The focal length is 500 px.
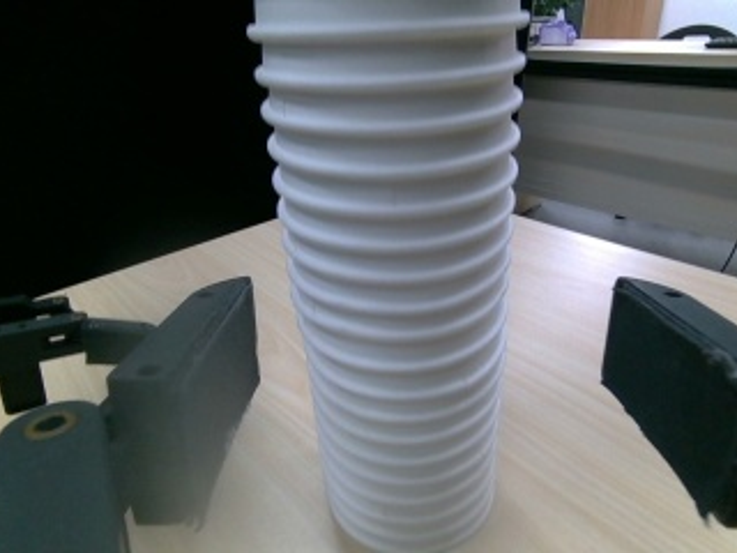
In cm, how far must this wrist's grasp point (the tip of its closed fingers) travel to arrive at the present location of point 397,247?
4.5

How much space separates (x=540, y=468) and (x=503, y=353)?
0.334ft

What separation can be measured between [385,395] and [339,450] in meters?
0.048

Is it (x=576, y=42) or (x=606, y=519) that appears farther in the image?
(x=576, y=42)

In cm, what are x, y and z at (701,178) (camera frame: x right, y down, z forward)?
(95.6, -28.1, 139.5)

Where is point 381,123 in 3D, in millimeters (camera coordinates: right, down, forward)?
(4, -43, 140)

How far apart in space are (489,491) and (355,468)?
7.1cm

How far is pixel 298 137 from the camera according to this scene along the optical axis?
15.6 centimetres

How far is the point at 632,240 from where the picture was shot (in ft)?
5.740

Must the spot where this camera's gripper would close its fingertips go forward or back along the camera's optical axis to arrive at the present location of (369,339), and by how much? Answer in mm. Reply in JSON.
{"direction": "forward", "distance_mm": 61}

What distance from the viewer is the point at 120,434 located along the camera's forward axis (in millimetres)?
69

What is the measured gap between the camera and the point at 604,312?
0.397 meters

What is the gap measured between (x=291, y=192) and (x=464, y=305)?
0.228 ft

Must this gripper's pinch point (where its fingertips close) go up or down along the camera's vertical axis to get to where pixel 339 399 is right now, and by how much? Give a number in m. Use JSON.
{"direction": "down", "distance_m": 0.043}

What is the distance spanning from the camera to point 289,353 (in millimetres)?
375

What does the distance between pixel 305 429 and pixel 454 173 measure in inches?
8.28

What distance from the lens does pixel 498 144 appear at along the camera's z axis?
15.6 cm

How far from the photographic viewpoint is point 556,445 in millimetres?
279

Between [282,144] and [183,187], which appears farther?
[183,187]

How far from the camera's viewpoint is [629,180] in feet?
5.084

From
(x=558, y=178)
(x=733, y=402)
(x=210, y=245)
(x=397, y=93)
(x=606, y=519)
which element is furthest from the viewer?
(x=558, y=178)

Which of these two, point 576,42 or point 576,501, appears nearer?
point 576,501

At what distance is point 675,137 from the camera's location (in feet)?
4.613

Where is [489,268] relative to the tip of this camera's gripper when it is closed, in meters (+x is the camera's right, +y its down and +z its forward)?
(0.029, -0.009, 0.061)

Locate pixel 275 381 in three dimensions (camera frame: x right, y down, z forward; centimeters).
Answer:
(-6.4, 7.2, 34.7)

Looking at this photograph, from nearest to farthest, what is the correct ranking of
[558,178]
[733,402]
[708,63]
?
[733,402] < [708,63] < [558,178]

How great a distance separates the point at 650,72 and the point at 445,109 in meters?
1.174
